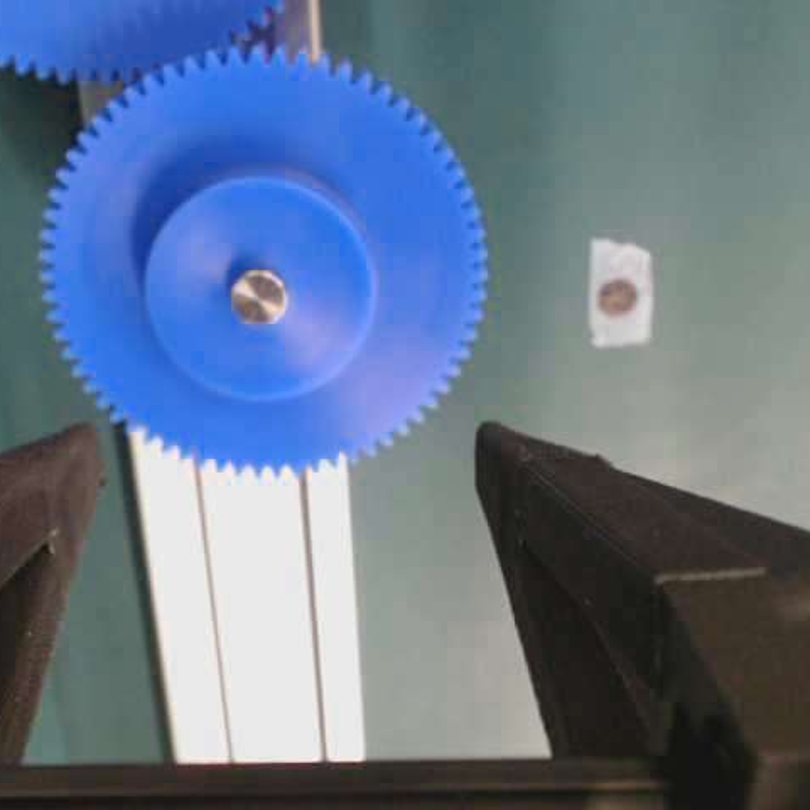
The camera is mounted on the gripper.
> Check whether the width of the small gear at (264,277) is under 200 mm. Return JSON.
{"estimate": true}
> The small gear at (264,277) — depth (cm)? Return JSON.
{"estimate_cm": 23.1}
